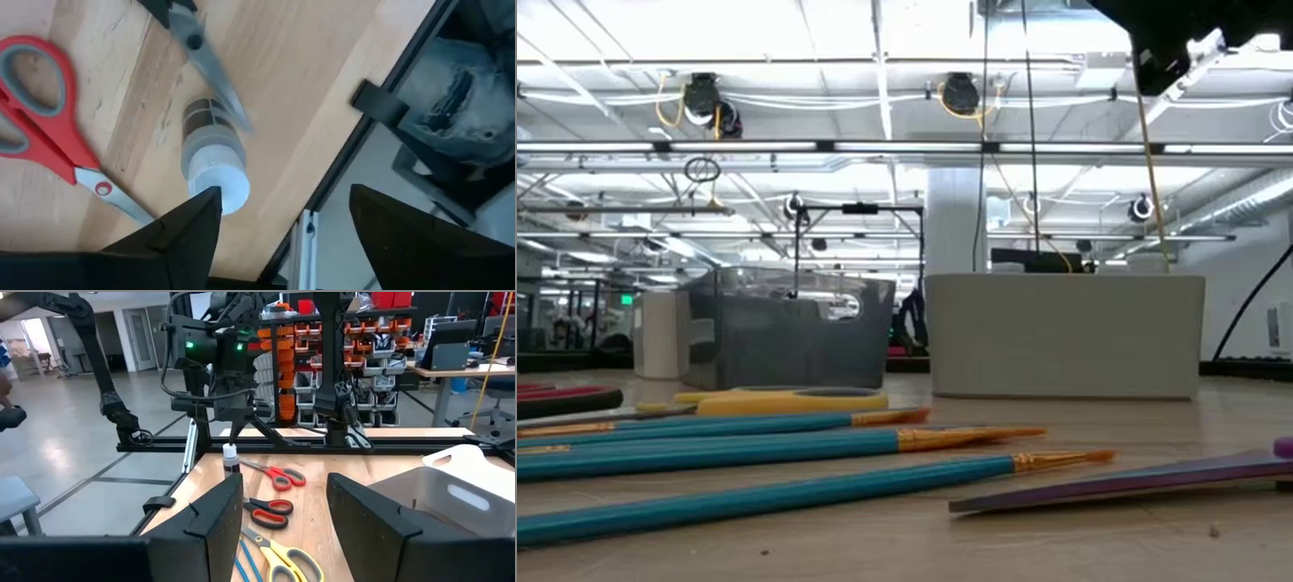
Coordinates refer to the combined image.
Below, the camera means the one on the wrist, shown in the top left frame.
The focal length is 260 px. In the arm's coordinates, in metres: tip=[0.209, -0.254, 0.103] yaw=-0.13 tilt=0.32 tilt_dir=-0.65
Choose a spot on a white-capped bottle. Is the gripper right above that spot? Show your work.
White-capped bottle: pixel (214, 153)
Spot straight below the gripper: (235, 108)
Offset right in the picture ≈ -0.026 m
Offset up in the picture ≈ 0.012 m (measured parallel to the ground, though from here the point appears below the landing spot)
Picture right, in the arm's axes = (cos(yaw), sin(yaw)) = (cos(-0.13), sin(-0.13)) = (0.992, -0.130)
Picture up, in the arm's axes = (-sin(yaw), cos(yaw)) = (0.130, 0.992)
Move = offset right × picture right + offset up × picture up = -0.026 × (0.992, -0.130) + 0.012 × (0.130, 0.992) = (-0.024, 0.015) m
Target = tip + move = (0.209, -0.254) + (-0.024, 0.015) = (0.185, -0.239) m
Distance to move = √((-0.024)² + 0.015²) = 0.028 m
Lined up (within 0.02 m)? 0.028 ≥ 0.02, so no
